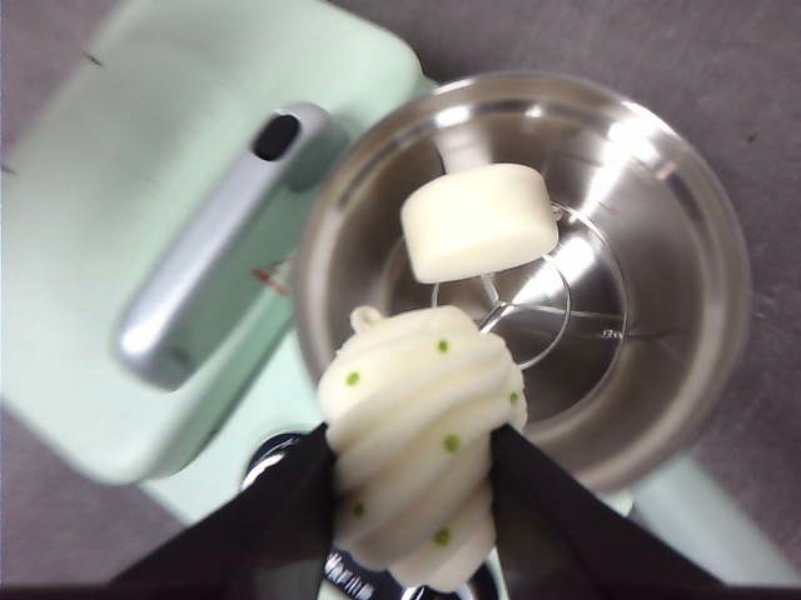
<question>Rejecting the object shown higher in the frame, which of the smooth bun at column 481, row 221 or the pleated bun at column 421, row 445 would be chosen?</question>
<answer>the pleated bun</answer>
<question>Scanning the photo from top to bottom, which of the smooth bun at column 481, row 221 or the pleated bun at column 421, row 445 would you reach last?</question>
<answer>the pleated bun</answer>
